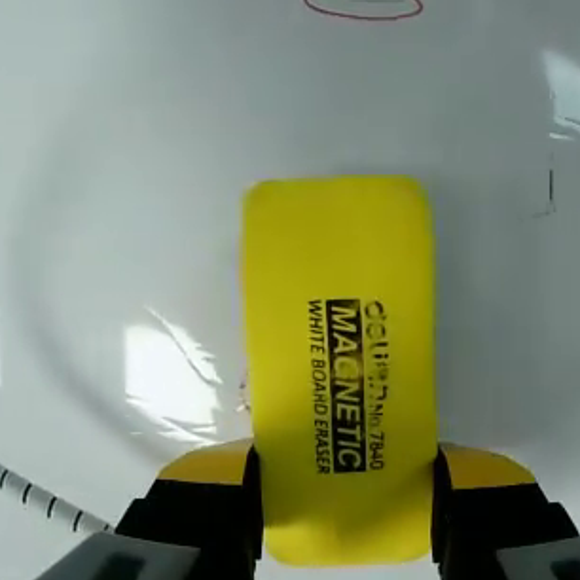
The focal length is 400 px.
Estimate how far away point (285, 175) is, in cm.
13.2
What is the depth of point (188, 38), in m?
0.135
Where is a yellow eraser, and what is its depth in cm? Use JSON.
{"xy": [334, 247], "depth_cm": 9.2}
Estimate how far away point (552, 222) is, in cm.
12.9
